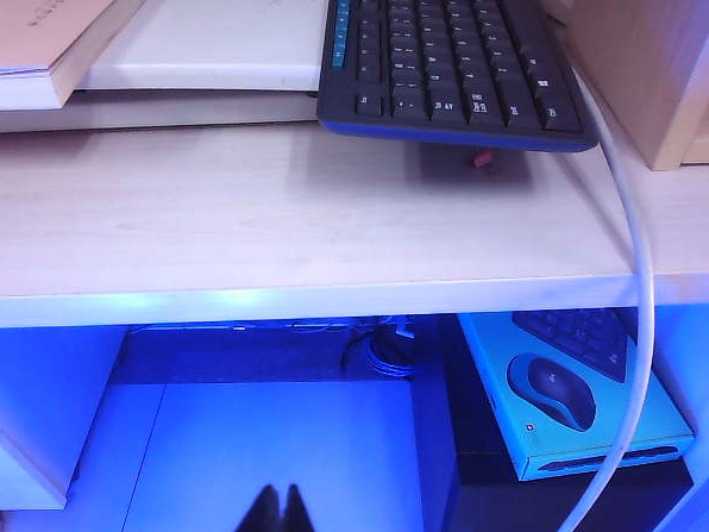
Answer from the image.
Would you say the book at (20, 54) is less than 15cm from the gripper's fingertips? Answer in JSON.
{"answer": false}
